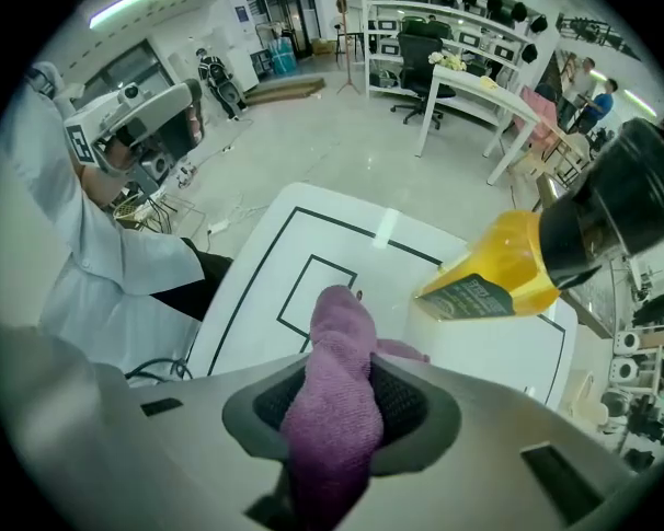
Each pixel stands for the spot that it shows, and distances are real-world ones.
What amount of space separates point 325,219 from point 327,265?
70 millimetres

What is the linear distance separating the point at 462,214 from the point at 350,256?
4.420 feet

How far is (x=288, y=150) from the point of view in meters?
1.59

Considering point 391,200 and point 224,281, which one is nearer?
point 224,281

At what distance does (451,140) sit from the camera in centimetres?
133.0

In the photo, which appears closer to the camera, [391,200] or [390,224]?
[390,224]

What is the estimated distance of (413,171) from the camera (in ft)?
4.06

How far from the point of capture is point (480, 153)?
4.009 feet

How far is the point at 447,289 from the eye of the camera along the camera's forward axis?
10.3 centimetres

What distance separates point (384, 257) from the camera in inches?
7.85

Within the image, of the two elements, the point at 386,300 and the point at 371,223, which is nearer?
the point at 386,300

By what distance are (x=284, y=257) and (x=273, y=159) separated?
1.86 meters

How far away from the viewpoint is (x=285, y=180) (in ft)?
4.67

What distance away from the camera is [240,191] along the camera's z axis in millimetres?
1497

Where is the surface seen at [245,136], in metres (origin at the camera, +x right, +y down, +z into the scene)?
(-1.275, -1.883, 1.948)

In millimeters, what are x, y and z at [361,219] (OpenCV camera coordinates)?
(40, -64, 222)

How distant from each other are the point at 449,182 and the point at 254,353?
168.9 cm

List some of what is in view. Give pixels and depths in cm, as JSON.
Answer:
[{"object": "purple cloth", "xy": [340, 319], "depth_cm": 10.1}]
